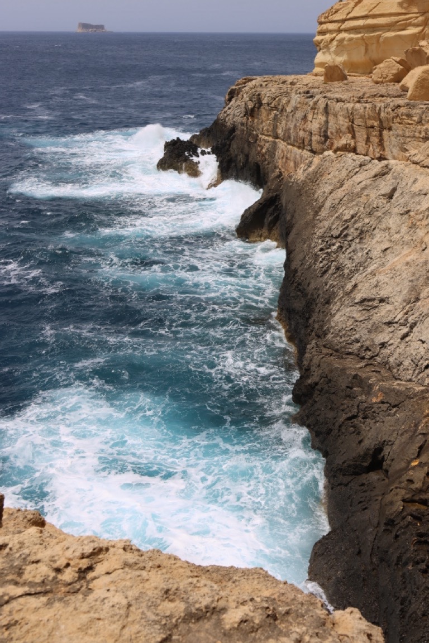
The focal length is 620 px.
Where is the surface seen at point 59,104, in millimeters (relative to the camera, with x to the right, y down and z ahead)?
(-19317, -27113, 77312)

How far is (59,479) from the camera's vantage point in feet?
57.8

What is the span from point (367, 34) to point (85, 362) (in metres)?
23.6

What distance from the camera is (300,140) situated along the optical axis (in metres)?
28.7

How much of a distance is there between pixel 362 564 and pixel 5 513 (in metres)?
8.14

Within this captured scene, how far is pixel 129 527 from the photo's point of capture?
1595 cm

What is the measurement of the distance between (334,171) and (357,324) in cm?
830

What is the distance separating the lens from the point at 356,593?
1336cm

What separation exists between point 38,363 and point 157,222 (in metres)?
15.6

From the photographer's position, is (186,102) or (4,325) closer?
(4,325)

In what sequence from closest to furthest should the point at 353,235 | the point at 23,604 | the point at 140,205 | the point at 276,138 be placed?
the point at 23,604, the point at 353,235, the point at 276,138, the point at 140,205

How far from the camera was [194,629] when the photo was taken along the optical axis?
22.3 feet

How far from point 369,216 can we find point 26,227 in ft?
74.1

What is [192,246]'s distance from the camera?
33.2 metres

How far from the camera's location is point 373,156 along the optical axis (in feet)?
73.3

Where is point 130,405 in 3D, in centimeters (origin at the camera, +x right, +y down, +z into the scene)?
(-280, 281, 2077)

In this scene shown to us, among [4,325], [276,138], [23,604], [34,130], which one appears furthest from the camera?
[34,130]

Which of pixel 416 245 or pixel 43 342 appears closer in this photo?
pixel 416 245

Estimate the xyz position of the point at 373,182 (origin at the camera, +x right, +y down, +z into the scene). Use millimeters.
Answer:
(5475, -4802, 21375)

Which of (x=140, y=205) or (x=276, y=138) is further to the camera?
(x=140, y=205)

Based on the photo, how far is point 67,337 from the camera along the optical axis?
2494cm

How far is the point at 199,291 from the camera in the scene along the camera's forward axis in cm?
2856

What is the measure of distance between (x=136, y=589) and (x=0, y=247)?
96.1ft
